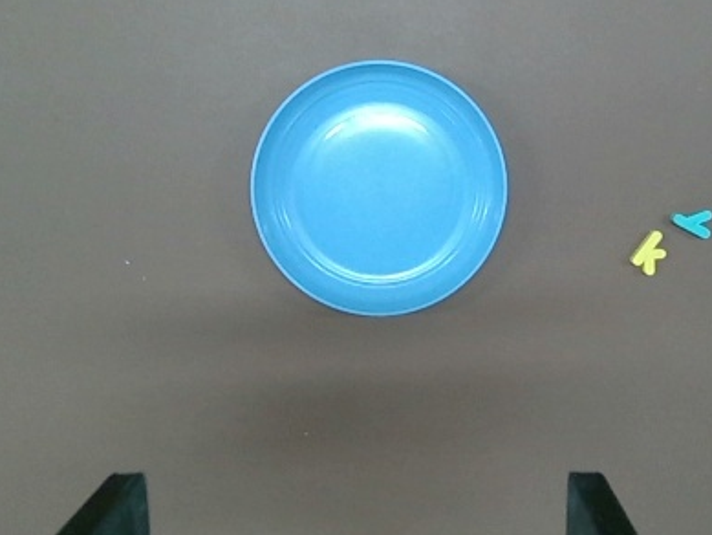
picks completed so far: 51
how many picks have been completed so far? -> 51 picks have been completed so far.
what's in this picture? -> a round blue plate sits on a plain grey-brown surface, with two small colourful letter-shaped pieces off to the right.
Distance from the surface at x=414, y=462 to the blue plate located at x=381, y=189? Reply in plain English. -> It comes to 9.1 inches.
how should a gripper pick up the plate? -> pinch it by the rim
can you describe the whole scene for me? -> the view looks down on a plain grey-brown surface with an empty blue plate near the top middle. a yellow letter piece and a light blue one lie over by the right edge. two dark gripper tips poke in at the bottom corners.
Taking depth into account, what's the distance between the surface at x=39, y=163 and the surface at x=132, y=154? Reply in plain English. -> approx 2.9 inches
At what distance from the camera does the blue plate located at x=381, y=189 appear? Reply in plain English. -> Approximately 22.2 inches.
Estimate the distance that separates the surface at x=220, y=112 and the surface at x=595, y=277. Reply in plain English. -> Best guess: 13.1 inches.
